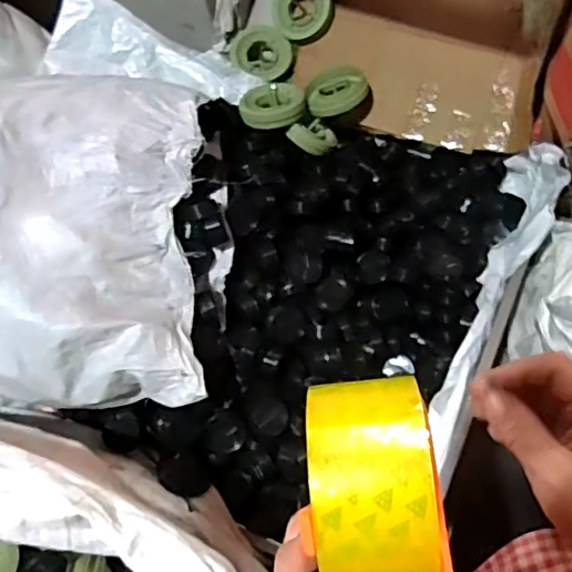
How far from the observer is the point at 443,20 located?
4.104ft

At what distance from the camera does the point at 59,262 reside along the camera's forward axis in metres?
0.947

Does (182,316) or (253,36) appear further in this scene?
(253,36)

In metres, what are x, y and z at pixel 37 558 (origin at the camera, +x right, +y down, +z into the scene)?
(-0.292, 0.321, 0.734)

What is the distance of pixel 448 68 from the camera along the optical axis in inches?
49.29

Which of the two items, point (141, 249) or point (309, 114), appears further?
point (309, 114)

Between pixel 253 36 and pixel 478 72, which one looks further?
pixel 253 36

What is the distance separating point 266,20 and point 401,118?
356 millimetres

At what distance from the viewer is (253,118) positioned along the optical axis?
4.106ft

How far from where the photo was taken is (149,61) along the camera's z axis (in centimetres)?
133.9

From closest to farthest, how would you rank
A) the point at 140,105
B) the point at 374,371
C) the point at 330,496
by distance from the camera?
1. the point at 330,496
2. the point at 140,105
3. the point at 374,371

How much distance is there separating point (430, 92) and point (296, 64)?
0.296m

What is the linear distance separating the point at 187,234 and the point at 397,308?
410 millimetres

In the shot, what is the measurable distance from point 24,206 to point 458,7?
34.56 inches

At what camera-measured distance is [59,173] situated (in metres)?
0.955

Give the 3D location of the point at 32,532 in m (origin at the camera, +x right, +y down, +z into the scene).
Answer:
(-0.271, 0.265, 0.670)

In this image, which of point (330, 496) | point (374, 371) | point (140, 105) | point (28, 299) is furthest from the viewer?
point (374, 371)

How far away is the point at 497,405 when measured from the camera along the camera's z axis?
13.48 inches

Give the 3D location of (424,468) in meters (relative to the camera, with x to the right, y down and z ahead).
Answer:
(0.057, 0.075, 0.248)

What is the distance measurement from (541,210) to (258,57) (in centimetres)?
67.6

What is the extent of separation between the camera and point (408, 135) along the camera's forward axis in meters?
1.319

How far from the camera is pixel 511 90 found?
3.993 feet

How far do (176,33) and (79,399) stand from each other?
87.2cm
